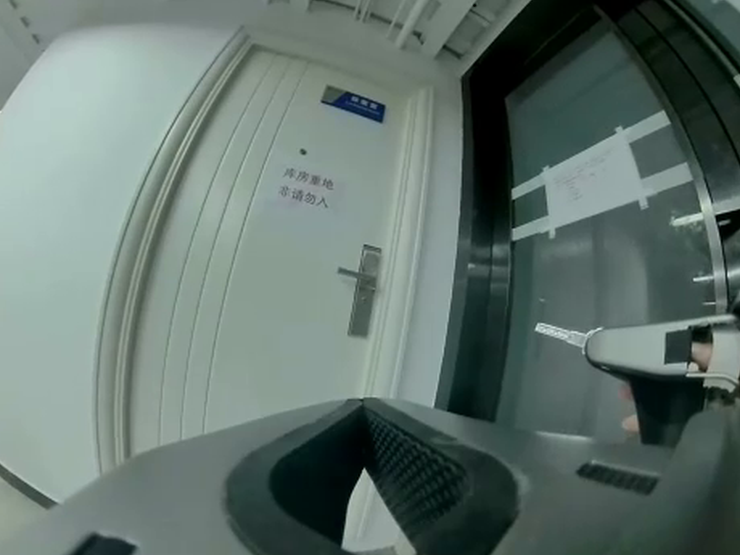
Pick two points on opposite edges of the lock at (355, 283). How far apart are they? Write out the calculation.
Real size ≈ 32.2 cm
Edges: (347, 335), (362, 248)
Size in pixels = √((362 − 347)² + (335 − 248)²) = 88 px
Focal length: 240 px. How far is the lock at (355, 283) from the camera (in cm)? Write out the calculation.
Distance = focal length × real size ÷ size in pixels = 240 × 32.2 ÷ 88 = 87.8 cm
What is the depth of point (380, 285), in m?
0.881
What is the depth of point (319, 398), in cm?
78.5
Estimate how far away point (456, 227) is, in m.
0.983
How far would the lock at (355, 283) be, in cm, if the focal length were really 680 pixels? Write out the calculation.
Distance = focal length × real size ÷ size in pixels = 680 × 32.2 ÷ 88 = 248.8 cm
